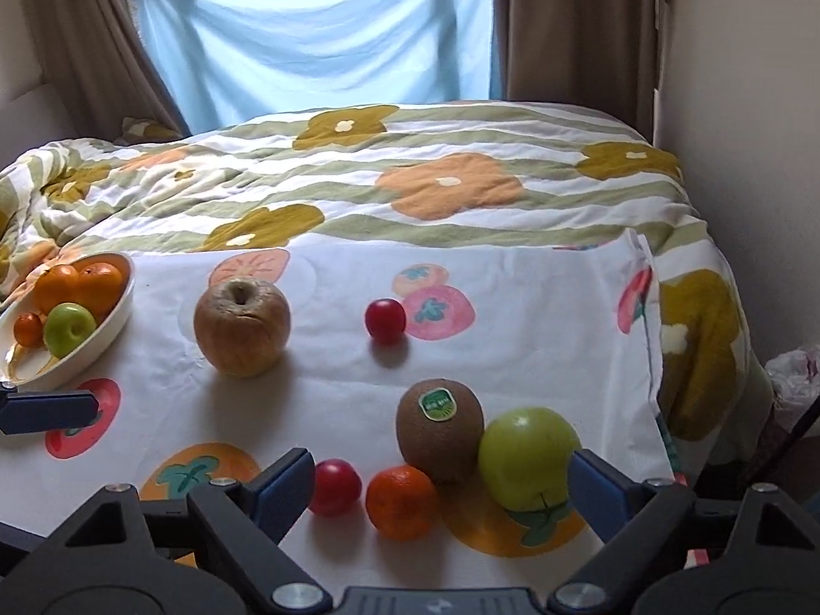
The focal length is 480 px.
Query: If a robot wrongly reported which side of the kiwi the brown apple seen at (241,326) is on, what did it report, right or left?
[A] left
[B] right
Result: B
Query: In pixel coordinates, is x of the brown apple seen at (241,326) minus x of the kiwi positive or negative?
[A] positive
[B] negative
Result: B
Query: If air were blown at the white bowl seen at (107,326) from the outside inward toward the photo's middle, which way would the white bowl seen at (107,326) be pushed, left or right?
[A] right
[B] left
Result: A
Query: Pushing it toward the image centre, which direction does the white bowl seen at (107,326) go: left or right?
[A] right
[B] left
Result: A
